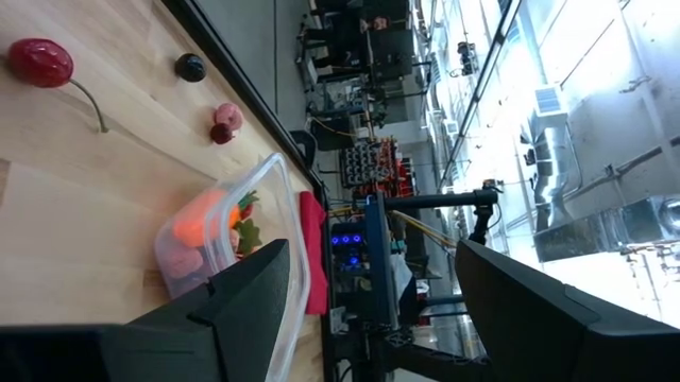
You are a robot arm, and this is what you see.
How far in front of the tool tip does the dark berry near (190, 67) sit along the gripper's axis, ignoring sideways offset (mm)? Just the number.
233

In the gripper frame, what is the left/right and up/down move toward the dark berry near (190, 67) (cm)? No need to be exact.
15 to the left; 6 up

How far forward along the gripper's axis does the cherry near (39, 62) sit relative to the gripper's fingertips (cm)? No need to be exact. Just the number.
9

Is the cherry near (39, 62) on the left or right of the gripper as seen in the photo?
left

